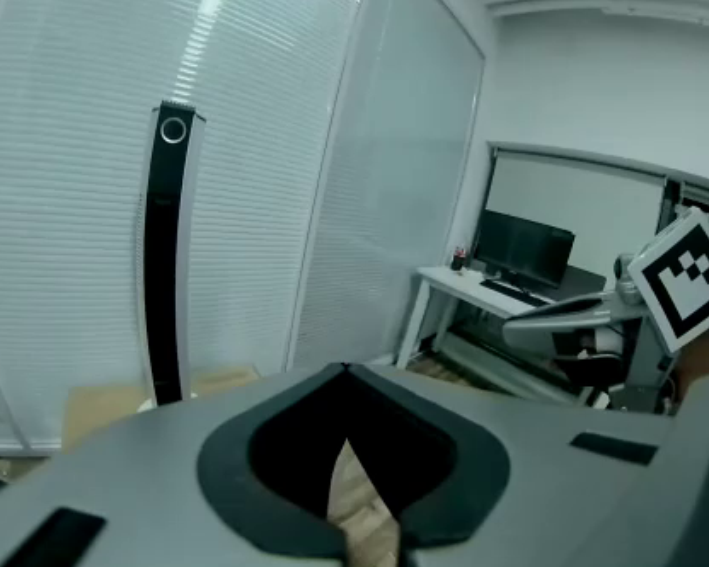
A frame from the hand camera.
The camera's distance to pixel (409, 191) comes out to 130 cm.
The depth of pixel (525, 72) is 139 cm.
Depth-wise, pixel (254, 99) exceeds pixel (128, 118) by 19 cm.
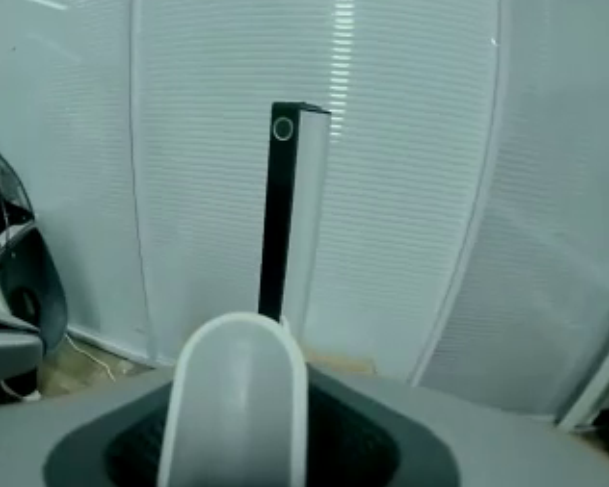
The camera's distance to pixel (403, 0) comes out to 65 cm.
The depth of pixel (450, 228) is 88 cm.
Depth-wise, pixel (320, 335) exceeds pixel (407, 74) by 35 cm.
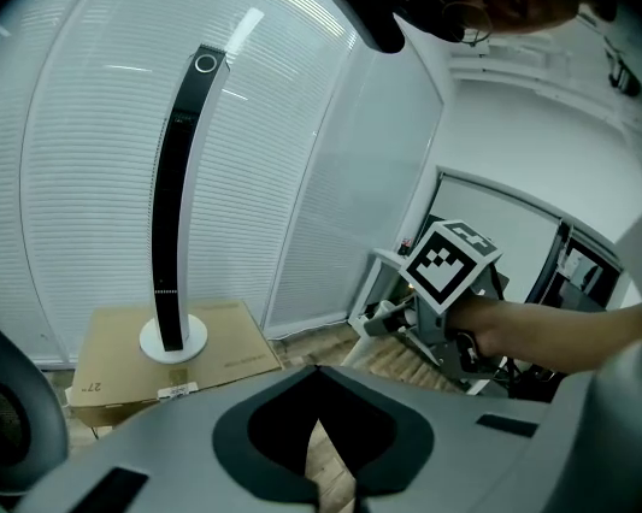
The camera's distance to pixel (349, 281) comes out to 150 cm.
The depth of pixel (259, 334) is 69 cm.
Depth-wise, pixel (229, 142) exceeds pixel (484, 248) by 45 cm.
